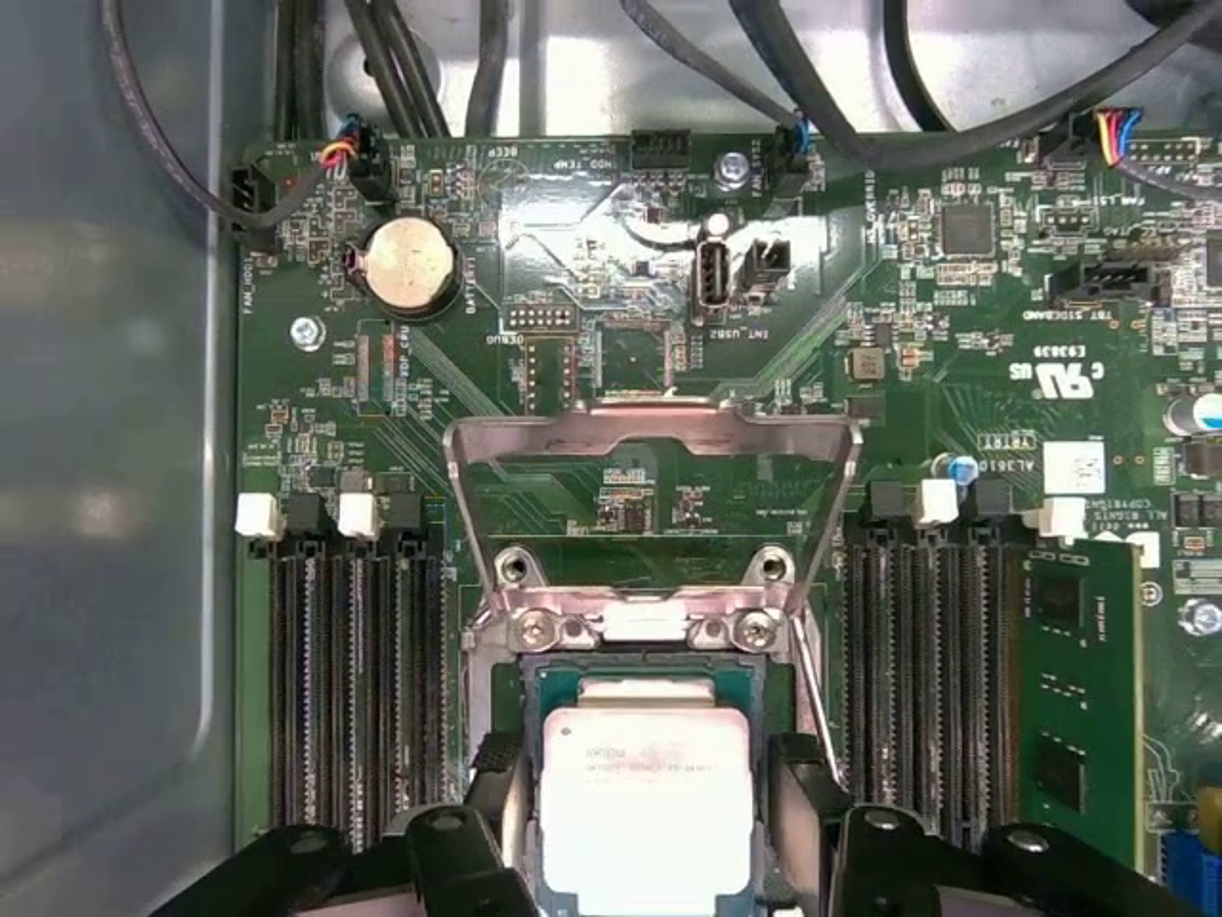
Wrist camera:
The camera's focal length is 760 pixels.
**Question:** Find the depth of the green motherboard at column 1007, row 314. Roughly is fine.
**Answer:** approx. 17cm

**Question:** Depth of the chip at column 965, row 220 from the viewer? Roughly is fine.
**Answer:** approx. 17cm

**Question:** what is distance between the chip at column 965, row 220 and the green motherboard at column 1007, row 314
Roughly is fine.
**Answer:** approx. 2cm

